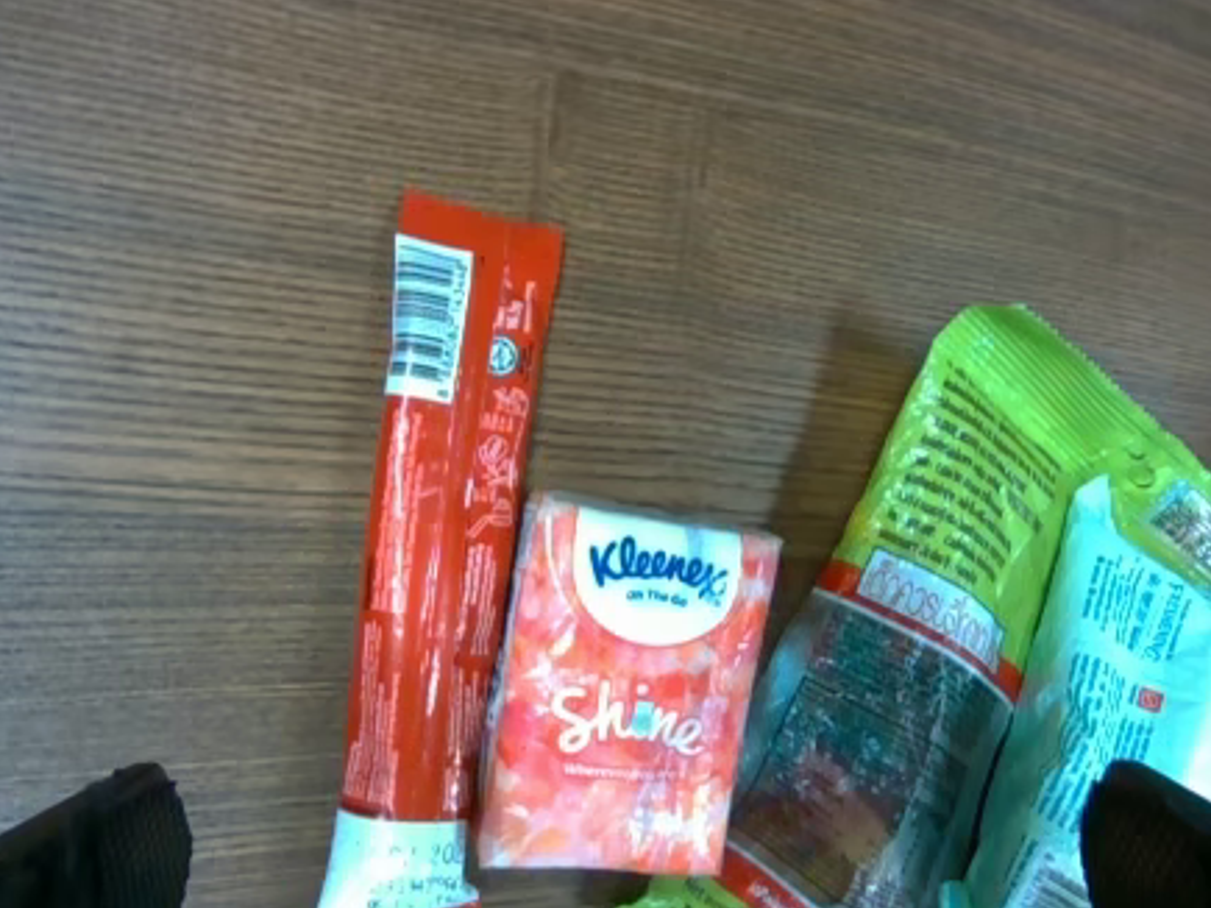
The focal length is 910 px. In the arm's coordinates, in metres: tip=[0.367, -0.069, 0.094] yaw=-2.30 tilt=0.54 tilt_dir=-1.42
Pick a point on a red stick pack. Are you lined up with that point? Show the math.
Red stick pack: at (480, 263)
Where the gripper would land: (469, 635)
Gap right in the picture ≈ 0.003 m
Gap up in the picture ≈ 0.076 m
Picture right, in the arm's axes = (cos(yaw), sin(yaw)) = (cos(-2.30), sin(-2.30)) = (-0.666, -0.746)
Picture up, in the arm's axes = (-sin(yaw), cos(yaw)) = (0.746, -0.666)
Move = gap right · picture right + gap up · picture up = 0.003 · (-0.666, -0.746) + 0.076 · (0.746, -0.666) = (0.055, -0.053) m
Goal = tip + move = (0.367, -0.069) + (0.055, -0.053) = (0.422, -0.122) m
Length of the move = √(0.055² + (-0.053)²) = 0.076 m
Lined up (within 0.02 m)? 0.076 ≥ 0.02, so no
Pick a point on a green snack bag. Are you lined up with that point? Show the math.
Green snack bag: at (889, 689)
Where the gripper would land: (469, 635)
Gap right in the picture ≈ 0.094 m
Gap up in the picture ≈ -0.017 m
Picture right, in the arm's axes = (cos(yaw), sin(yaw)) = (cos(-2.30), sin(-2.30)) = (-0.666, -0.746)
Picture up, in the arm's axes = (-sin(yaw), cos(yaw)) = (0.746, -0.666)
Move = gap right · picture right + gap up · picture up = 0.094 · (-0.666, -0.746) + (-0.017) · (0.746, -0.666) = (-0.075, -0.059) m
Goal = tip + move = (0.367, -0.069) + (-0.075, -0.059) = (0.292, -0.128) m
Length of the move = √((-0.075)² + (-0.059)²) = 0.095 m
Lined up (within 0.02 m)? 0.095 ≥ 0.02, so no
